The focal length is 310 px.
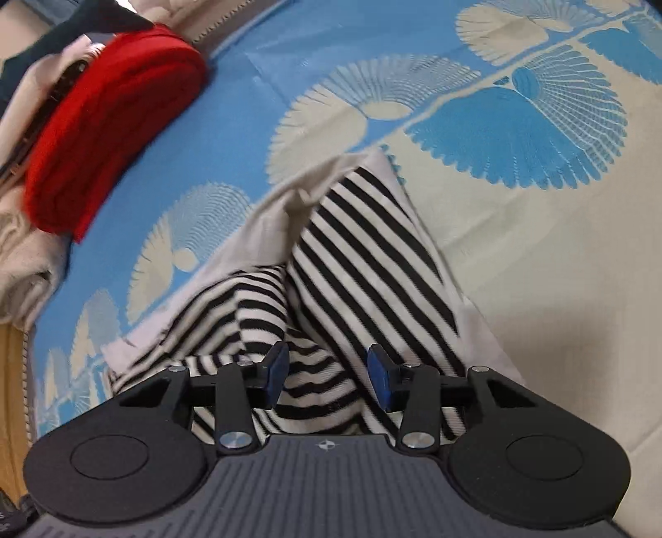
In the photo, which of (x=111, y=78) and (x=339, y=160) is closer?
(x=339, y=160)

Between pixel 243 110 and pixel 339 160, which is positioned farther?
pixel 243 110

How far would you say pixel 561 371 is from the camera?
157mm

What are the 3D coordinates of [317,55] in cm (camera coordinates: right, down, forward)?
(-1.9, -35.1, 39.6)

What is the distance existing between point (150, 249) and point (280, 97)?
0.30m

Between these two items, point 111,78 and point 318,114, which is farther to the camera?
point 111,78

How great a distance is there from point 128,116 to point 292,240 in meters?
0.54

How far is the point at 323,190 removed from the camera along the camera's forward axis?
0.897 feet

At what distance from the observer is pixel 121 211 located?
0.53 metres

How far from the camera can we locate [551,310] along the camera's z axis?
172 mm

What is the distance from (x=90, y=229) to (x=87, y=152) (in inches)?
8.57

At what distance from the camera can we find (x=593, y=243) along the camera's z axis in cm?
16.7

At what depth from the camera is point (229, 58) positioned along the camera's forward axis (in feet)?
1.81

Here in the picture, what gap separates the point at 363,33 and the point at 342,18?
0.353 feet

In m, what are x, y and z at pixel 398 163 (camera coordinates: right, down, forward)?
(0.064, -0.105, 0.267)

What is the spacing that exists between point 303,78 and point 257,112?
0.09 m

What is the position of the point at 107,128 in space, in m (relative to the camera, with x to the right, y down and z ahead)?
(-0.472, -0.315, 0.471)

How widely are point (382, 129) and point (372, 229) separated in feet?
0.41

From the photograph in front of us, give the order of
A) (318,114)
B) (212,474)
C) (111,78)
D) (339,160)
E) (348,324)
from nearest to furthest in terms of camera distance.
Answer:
(212,474), (348,324), (339,160), (318,114), (111,78)

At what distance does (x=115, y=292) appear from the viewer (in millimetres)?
442

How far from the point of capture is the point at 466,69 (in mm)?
264

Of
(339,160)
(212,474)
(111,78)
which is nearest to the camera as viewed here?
(212,474)

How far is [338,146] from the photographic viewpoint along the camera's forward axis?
30.6cm
